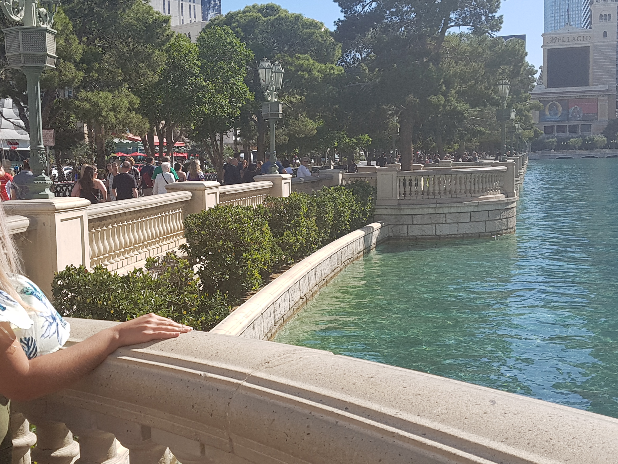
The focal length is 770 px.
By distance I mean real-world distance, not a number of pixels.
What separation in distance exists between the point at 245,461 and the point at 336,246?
48.4 ft

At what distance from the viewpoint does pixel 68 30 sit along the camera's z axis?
2996cm

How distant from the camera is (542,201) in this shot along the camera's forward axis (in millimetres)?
40413

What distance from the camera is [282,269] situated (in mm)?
14002

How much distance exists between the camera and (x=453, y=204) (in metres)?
23.7

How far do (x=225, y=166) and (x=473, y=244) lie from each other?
24.6ft

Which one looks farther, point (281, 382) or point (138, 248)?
point (138, 248)

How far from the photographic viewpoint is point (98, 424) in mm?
2087

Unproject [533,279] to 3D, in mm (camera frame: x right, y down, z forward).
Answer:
(4686, 981, 16578)

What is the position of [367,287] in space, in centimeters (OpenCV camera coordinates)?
(116, 111, 1553)

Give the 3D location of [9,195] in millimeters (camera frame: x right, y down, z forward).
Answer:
(-6243, -761, 15528)

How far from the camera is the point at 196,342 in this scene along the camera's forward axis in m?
2.11

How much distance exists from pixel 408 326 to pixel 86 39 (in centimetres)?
2628

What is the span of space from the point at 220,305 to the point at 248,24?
4868 cm

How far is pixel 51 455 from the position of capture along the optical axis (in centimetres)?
221

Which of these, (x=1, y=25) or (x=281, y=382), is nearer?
(x=281, y=382)

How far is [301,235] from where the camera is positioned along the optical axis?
1462 centimetres

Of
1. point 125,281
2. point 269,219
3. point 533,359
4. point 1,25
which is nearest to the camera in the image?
point 125,281

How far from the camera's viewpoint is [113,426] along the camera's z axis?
2.06m

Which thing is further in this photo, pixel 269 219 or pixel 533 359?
pixel 269 219

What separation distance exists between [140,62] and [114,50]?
1.30 m

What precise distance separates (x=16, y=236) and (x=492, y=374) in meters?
5.91

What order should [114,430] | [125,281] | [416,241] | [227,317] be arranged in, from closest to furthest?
1. [114,430]
2. [125,281]
3. [227,317]
4. [416,241]
